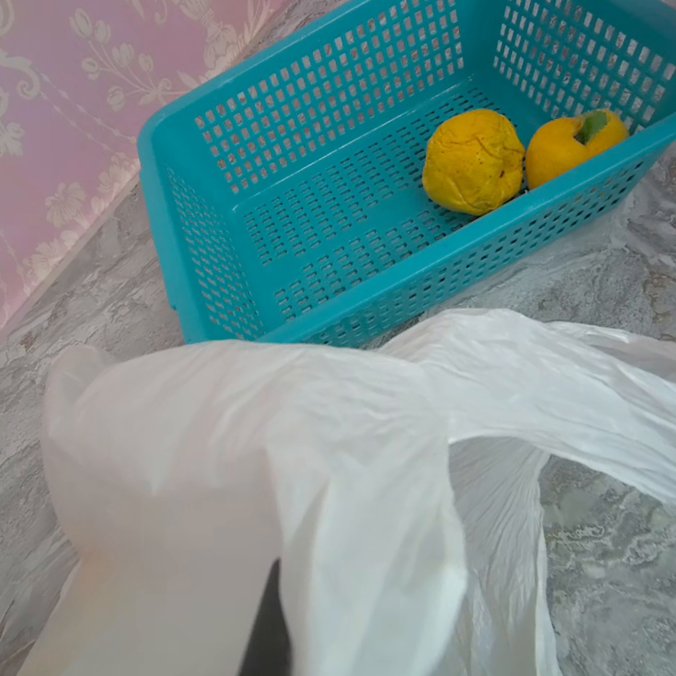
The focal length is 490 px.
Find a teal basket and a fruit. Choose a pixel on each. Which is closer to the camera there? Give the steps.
Teal basket: at (308, 246), depth ≈ 43.5 cm
Fruit: at (472, 174), depth ≈ 35.4 cm
Depths: 35.4 < 43.5
Answer: fruit
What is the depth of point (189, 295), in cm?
31.1
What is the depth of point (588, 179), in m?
0.263
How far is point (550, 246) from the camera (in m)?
0.367
